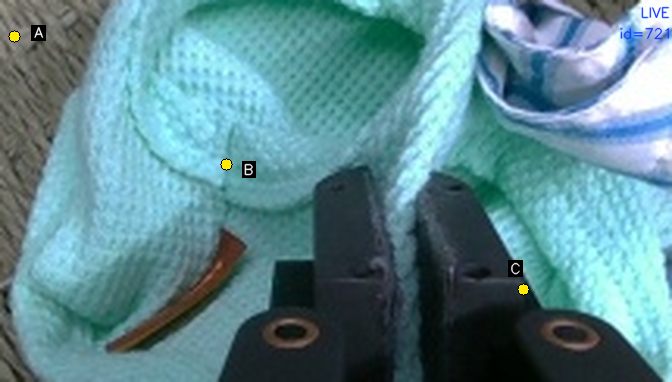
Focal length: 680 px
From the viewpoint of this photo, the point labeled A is 6 inches away.
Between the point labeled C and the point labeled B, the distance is 3 inches.
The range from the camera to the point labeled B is 5 inches.
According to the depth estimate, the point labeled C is 3 inches from the camera.
